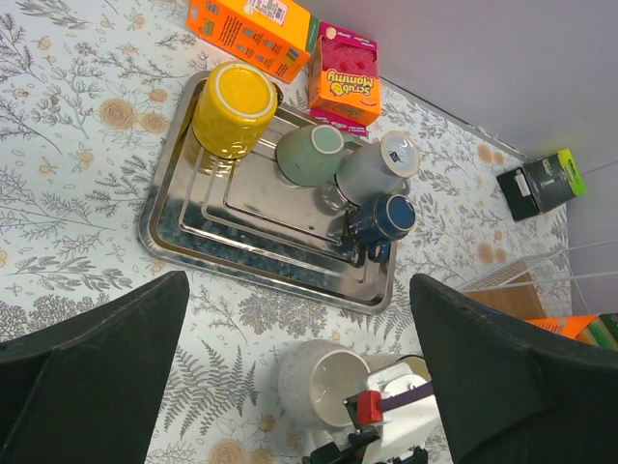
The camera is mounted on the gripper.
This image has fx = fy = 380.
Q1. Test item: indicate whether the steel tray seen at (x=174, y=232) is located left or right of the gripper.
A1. Left.

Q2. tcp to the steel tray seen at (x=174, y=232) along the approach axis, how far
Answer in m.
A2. About 0.201 m.

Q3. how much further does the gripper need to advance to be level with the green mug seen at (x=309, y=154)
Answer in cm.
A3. About 31.0 cm.

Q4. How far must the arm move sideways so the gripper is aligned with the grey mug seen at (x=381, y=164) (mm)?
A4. Right by 105 mm.

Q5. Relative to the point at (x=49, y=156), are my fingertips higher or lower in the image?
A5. Lower.

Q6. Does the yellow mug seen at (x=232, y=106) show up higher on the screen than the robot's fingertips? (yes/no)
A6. Yes.

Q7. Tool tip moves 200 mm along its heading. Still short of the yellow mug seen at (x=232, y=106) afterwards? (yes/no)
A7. Yes.

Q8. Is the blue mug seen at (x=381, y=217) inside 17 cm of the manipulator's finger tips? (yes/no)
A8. No.

